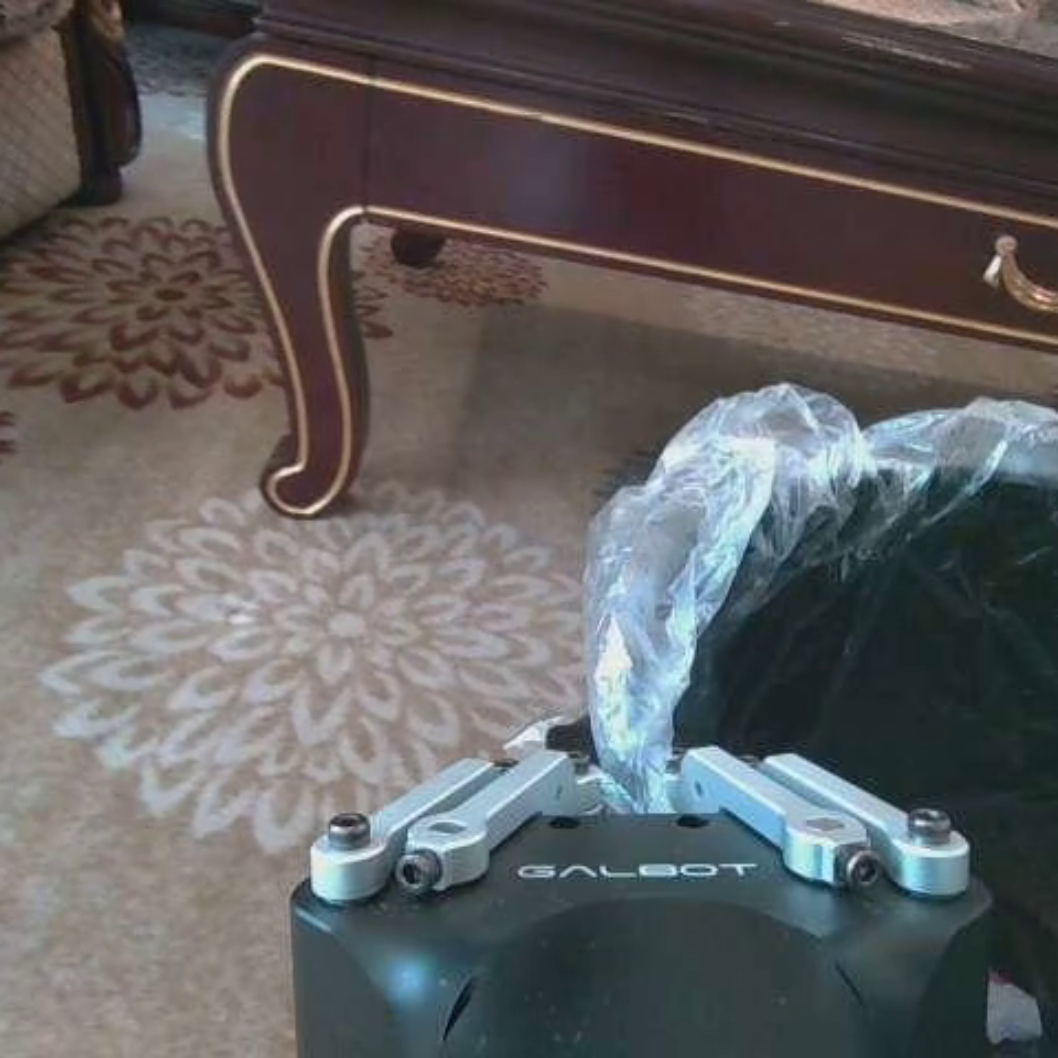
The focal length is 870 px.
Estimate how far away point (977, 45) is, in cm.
57.8
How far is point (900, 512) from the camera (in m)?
0.237
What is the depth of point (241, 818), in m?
0.602
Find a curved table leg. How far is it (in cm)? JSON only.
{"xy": [287, 186], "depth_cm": 67.4}
